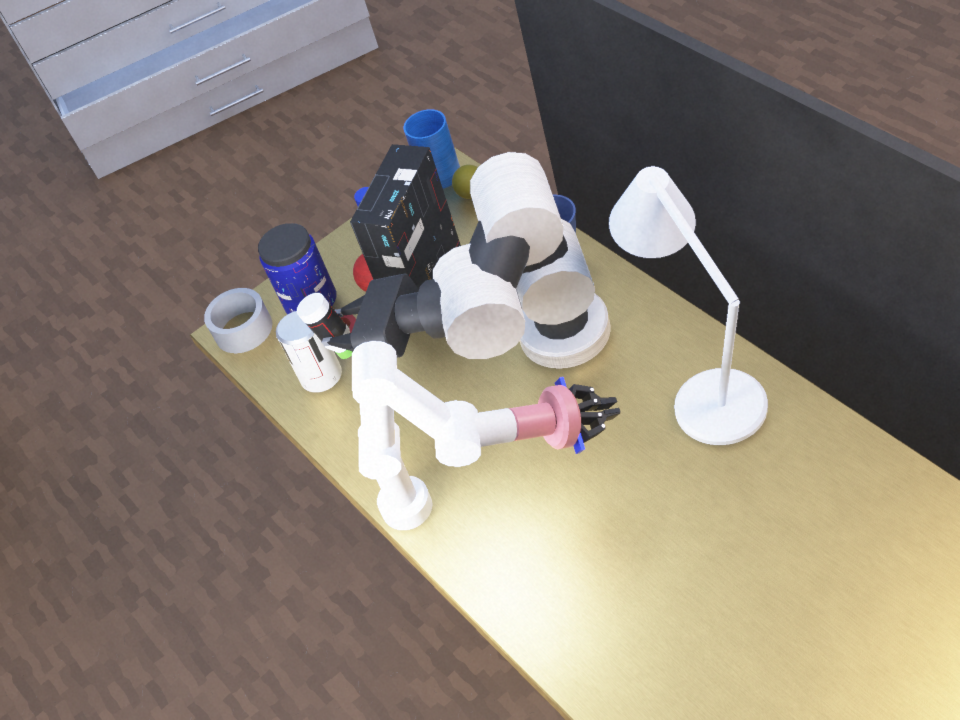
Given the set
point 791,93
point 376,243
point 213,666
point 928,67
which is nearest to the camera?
point 791,93

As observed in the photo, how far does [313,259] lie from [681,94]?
616 mm

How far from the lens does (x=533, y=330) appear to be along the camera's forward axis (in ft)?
6.059

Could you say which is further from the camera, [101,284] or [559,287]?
[101,284]

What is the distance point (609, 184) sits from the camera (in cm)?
228.4

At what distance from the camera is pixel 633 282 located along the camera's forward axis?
191.2 centimetres

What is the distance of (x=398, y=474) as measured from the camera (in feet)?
5.398

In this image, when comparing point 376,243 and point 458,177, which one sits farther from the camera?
point 458,177

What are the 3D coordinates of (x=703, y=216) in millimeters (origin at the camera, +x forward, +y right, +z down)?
(2092, 372, -239)

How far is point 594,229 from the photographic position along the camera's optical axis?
8.040 feet

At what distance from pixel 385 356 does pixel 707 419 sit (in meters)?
0.475

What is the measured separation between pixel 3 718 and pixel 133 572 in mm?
372

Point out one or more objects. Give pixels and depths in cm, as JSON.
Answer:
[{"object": "mug", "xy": [435, 137], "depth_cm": 205.6}]

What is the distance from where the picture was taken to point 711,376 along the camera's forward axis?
174.7 cm

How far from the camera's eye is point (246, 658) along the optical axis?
2452 mm

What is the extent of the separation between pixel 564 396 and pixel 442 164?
69.5cm

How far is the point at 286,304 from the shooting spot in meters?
1.982

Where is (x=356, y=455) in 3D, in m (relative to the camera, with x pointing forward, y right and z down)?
(1.815, -0.178, 0.138)
